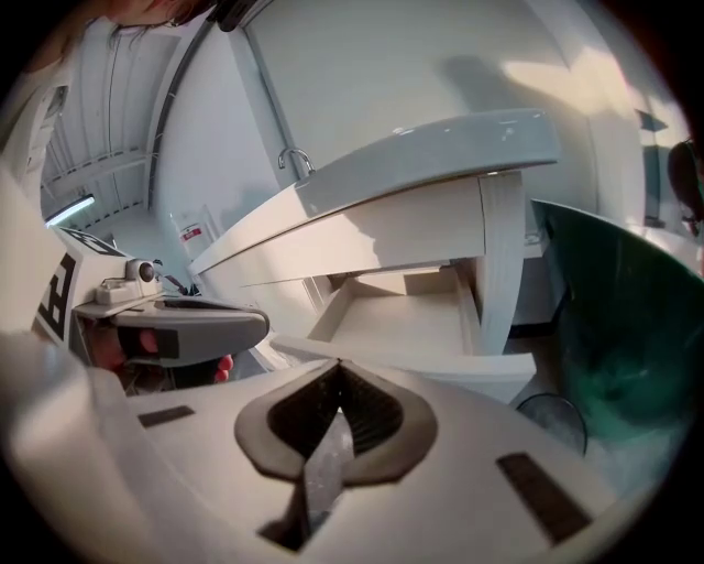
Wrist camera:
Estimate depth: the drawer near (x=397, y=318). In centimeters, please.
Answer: 30.5
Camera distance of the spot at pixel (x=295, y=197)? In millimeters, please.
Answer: 190
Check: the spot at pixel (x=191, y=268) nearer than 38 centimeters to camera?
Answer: nope
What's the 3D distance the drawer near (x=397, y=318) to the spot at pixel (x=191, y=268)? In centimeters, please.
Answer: 76.8
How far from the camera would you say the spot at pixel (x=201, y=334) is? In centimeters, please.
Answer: 7.8
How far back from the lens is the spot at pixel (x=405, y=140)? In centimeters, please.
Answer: 11.4
